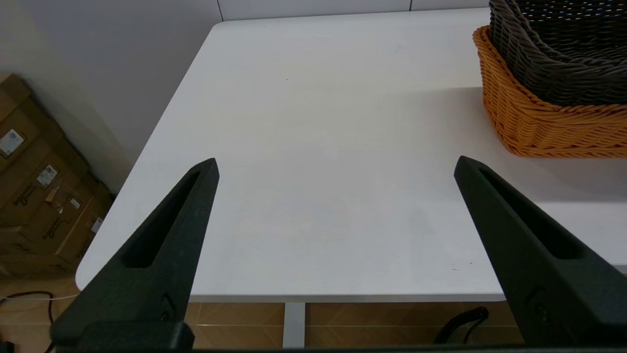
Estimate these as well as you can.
Depth reading at pixel (x=517, y=217)? Give it in centimetres.
9
Report the depth value at pixel (x=406, y=197). Give it in centimetres.
35
Report the depth value at pixel (x=147, y=256). Give it in centimetres.
8
Which is closer: pixel (x=56, y=18), pixel (x=208, y=92)?
pixel (x=208, y=92)
For this image, is the camera closer to pixel (x=190, y=39) or not, when compared with pixel (x=564, y=210)? (Y/N)
N.
